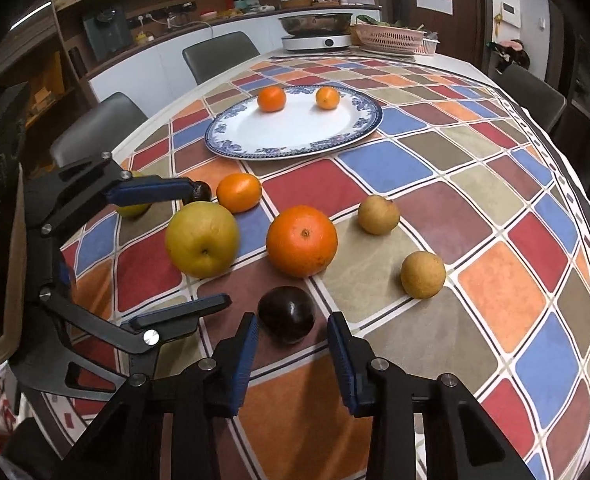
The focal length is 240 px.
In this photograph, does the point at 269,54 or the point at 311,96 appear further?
the point at 269,54

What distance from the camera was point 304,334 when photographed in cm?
11.0

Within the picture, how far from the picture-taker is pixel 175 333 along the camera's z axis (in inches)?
3.93

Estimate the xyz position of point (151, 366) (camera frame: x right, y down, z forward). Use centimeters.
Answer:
(-6.5, 5.6, 8.4)

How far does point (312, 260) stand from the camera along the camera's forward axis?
127 millimetres

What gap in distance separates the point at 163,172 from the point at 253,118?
0.14 meters

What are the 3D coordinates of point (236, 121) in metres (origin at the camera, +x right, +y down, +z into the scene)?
(-0.077, -0.160, 0.291)

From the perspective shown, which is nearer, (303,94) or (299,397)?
(299,397)

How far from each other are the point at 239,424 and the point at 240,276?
0.304 feet

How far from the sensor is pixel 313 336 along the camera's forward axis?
4.88 inches

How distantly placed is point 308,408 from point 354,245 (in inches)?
4.08

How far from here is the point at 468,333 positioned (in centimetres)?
10.7

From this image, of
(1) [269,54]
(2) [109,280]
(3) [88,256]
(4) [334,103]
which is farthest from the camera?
(1) [269,54]

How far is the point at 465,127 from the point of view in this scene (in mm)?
245

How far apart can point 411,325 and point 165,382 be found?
0.12 metres

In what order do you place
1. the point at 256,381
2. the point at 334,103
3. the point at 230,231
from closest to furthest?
the point at 256,381 → the point at 230,231 → the point at 334,103

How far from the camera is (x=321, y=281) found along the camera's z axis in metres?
0.14

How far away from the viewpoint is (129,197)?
122mm

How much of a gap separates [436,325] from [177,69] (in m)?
1.38

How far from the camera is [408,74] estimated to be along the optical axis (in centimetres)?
40.4

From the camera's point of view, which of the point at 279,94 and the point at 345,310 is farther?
the point at 279,94

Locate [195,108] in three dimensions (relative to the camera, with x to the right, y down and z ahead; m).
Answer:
(-0.196, -0.265, 0.399)

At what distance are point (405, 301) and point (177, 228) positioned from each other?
0.14 meters
